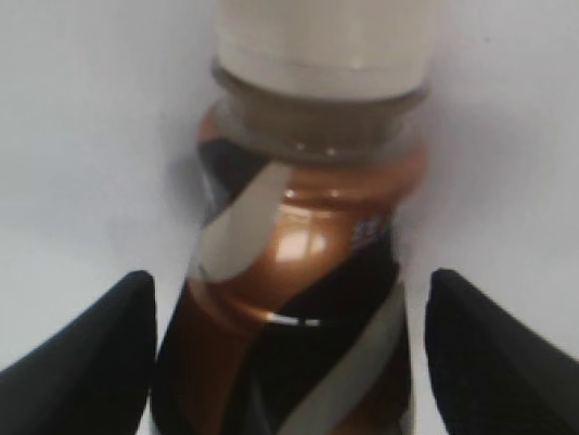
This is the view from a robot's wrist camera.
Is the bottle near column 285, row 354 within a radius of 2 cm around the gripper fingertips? nope
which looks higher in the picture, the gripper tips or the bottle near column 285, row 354 the gripper tips
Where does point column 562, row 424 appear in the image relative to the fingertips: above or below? below
